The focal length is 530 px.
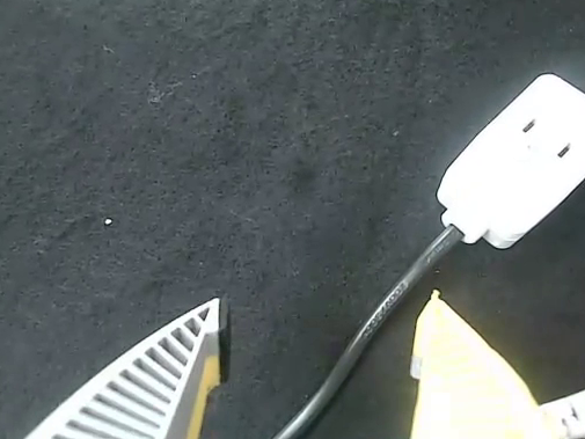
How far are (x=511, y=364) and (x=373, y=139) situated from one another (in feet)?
0.265

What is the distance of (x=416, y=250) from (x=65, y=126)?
0.132 meters

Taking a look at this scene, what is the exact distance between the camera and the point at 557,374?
0.509 ft

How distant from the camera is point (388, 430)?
0.152 metres

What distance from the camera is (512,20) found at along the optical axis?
19.5cm

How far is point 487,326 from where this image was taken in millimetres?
160

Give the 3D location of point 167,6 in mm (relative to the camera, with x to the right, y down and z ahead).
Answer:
(-49, -84, 205)

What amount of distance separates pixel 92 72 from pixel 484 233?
15.0 centimetres

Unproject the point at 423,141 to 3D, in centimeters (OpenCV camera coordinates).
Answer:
(4.4, -2.6, 18.1)

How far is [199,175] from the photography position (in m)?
0.180

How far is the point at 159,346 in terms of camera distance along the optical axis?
104mm

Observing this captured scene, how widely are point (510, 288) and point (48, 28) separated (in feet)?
0.635

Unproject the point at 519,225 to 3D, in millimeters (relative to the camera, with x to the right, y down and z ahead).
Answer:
(63, 2, 154)

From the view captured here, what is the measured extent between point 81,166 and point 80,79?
3.7 cm

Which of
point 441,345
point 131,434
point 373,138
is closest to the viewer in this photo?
point 131,434

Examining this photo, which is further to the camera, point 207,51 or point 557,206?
point 207,51

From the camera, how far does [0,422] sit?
15.6 centimetres

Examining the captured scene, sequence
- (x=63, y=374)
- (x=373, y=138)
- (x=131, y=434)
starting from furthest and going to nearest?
(x=373, y=138)
(x=63, y=374)
(x=131, y=434)

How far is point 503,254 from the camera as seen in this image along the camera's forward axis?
16.7cm

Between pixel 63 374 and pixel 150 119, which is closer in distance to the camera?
pixel 63 374

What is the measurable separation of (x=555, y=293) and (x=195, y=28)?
154mm

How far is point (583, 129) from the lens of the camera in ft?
0.522

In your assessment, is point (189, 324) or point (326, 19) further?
point (326, 19)
